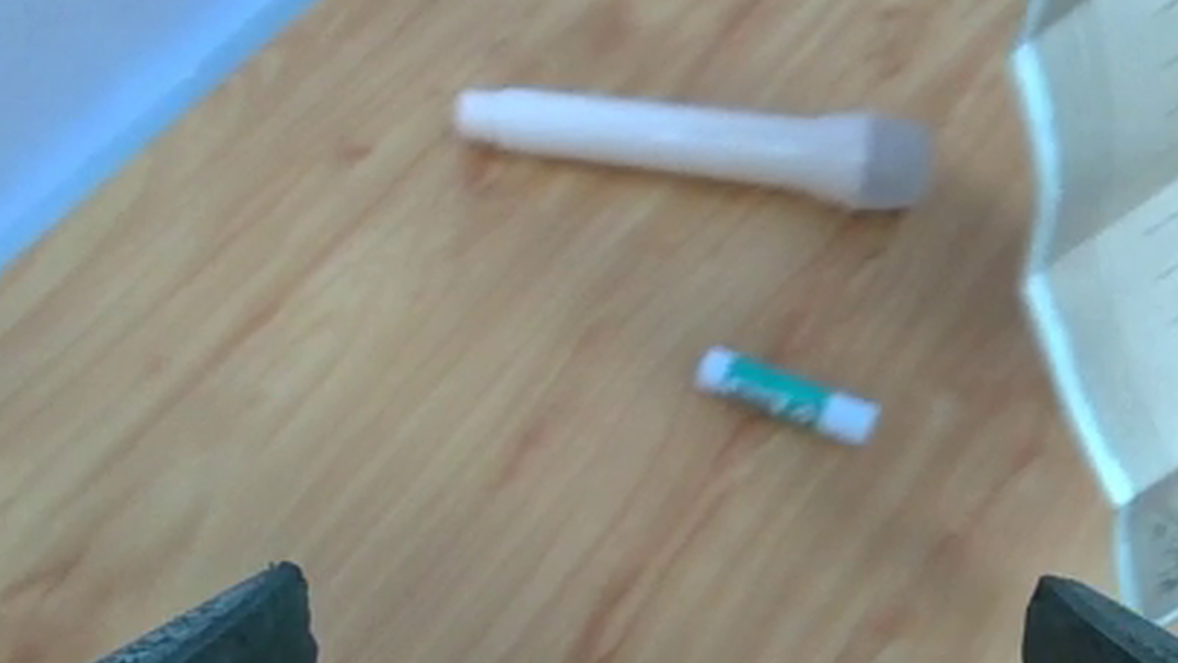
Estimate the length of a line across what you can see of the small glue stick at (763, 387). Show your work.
True size ≈ 8.3 cm
Edge pixels: (699, 364), (871, 427)
Apparent size = √((871 − 699)² + (427 − 364)²) = 183 px
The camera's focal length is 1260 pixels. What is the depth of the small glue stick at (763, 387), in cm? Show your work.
Distance = focal length × true size / apparent size = 1260 × 8.3 / 183 = 57.1 cm
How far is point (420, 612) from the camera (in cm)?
53.3
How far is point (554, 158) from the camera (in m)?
0.649
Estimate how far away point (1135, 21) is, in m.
0.252
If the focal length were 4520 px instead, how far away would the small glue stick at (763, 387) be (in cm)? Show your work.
Distance = focal length × true size / apparent size = 4520 × 8.3 / 183 = 205.0 cm
